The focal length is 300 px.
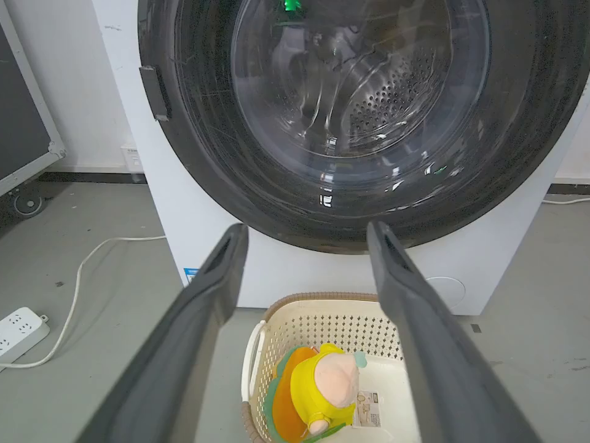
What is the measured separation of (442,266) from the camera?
518mm

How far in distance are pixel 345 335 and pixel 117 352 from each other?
1.487 feet

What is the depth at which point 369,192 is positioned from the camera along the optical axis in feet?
1.411

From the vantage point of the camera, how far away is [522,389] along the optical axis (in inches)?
20.00

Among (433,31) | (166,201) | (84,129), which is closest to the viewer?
(433,31)

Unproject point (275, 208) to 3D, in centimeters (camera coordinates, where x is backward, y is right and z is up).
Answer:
(-43.5, -2.9, 1.9)

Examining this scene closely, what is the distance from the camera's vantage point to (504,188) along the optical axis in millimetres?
365

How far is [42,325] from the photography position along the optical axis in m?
0.653

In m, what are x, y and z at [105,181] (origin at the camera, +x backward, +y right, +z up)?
(-1.181, -0.727, 0.152)

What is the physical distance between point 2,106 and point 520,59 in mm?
1207

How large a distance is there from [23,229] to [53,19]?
642 millimetres

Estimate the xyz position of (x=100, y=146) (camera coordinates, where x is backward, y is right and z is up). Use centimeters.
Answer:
(-108.4, -68.8, 26.4)

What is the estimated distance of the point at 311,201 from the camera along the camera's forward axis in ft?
1.428

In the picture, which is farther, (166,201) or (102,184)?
(102,184)

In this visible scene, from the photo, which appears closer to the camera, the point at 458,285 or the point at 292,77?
the point at 292,77

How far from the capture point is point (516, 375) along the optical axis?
52.9 cm

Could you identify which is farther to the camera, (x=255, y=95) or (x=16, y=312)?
(x=16, y=312)

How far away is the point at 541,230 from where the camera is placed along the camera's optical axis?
0.847 metres

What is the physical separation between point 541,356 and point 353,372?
0.432m

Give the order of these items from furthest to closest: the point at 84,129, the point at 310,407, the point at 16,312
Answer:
the point at 84,129 > the point at 16,312 > the point at 310,407

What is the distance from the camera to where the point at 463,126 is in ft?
1.229

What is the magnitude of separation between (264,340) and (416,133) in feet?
1.243

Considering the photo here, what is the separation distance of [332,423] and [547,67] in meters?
0.496
